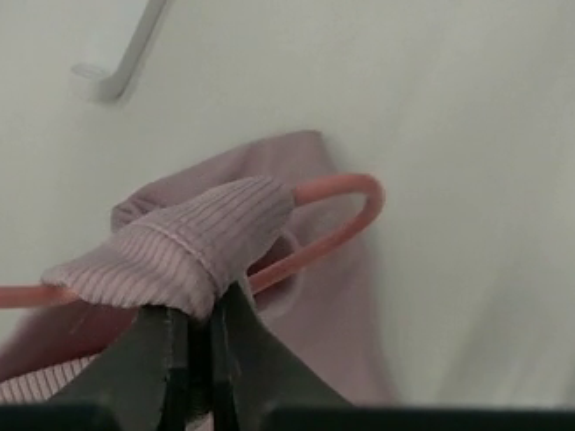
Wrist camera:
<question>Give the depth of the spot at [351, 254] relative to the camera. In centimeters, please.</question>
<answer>39.0 cm from the camera.</answer>
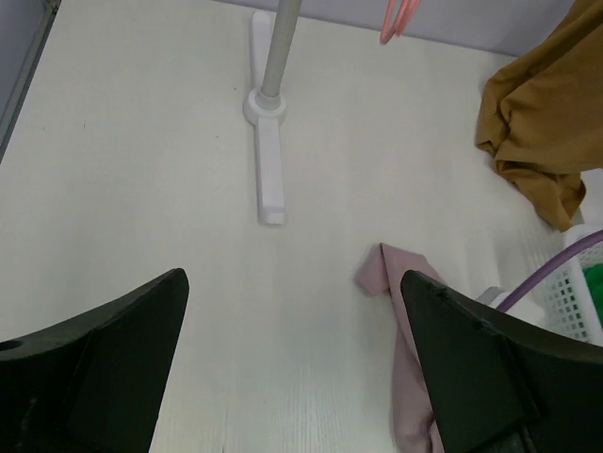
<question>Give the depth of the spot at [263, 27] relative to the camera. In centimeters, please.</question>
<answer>58.2 cm from the camera.</answer>
